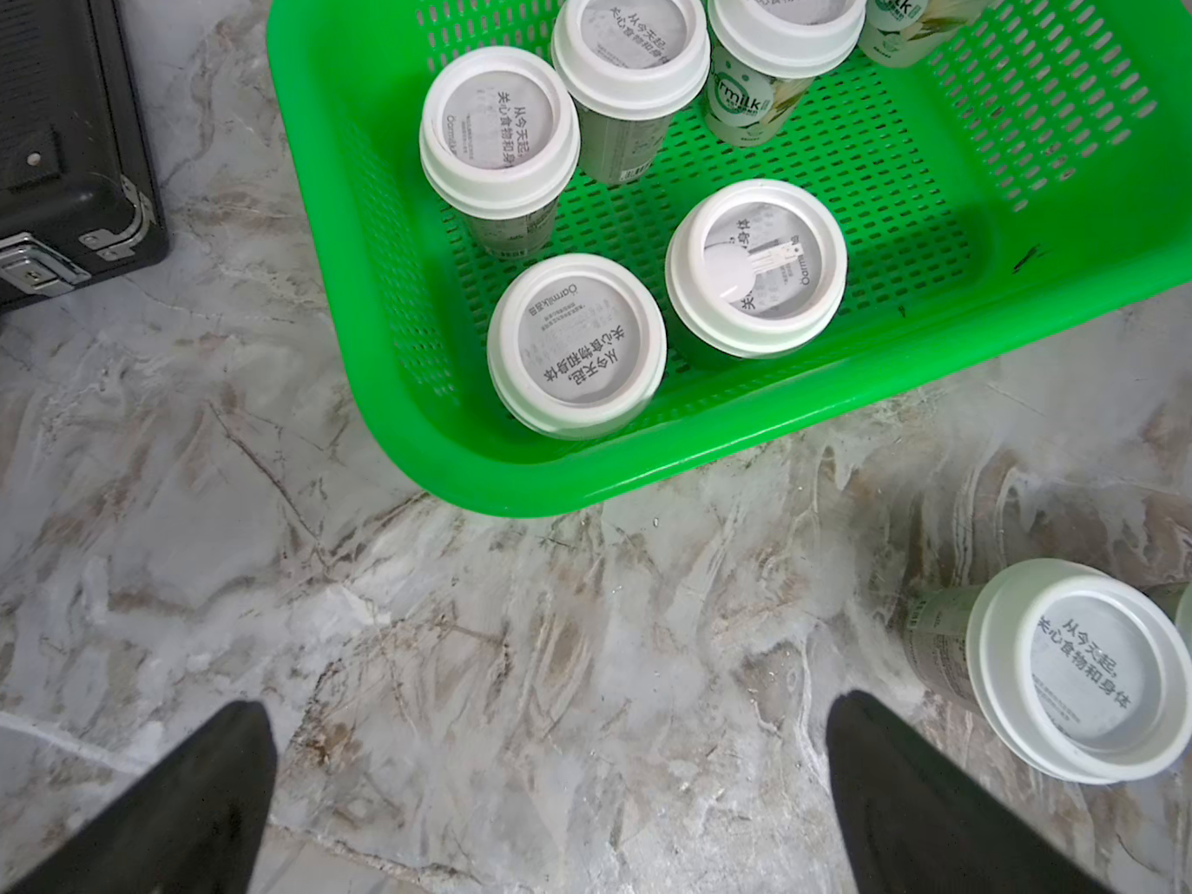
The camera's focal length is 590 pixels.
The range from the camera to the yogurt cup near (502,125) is 24.8 centimeters.
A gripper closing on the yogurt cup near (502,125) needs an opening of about 6.6 centimeters.
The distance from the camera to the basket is 29.5 centimeters.
